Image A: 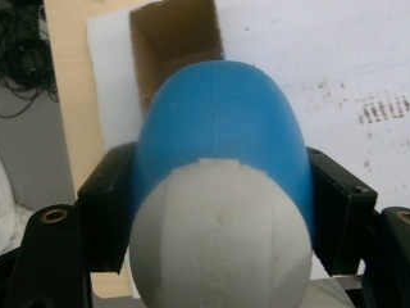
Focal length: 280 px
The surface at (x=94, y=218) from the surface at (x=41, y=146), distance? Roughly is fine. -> 1.35 m
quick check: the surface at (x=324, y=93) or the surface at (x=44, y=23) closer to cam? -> The surface at (x=324, y=93)
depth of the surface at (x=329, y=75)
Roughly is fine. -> 0.44 m
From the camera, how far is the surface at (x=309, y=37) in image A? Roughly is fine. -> 0.45 m
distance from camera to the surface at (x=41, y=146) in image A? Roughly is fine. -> 1.21 m
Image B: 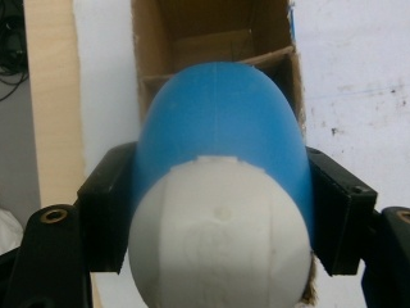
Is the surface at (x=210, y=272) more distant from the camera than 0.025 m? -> Yep
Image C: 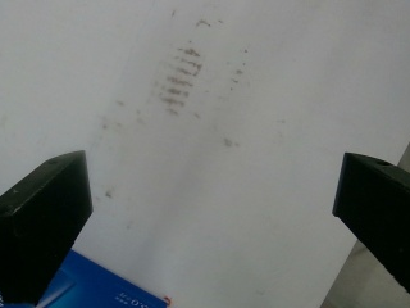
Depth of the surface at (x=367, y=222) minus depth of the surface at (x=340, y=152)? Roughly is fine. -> -0.21 m
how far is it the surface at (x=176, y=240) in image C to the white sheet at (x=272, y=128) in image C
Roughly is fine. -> 0.16 m
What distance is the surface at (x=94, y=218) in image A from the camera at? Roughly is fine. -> 0.07 m
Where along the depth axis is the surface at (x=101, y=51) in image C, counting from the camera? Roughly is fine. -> 0.30 m
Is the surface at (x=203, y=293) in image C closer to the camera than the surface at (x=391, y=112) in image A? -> Yep
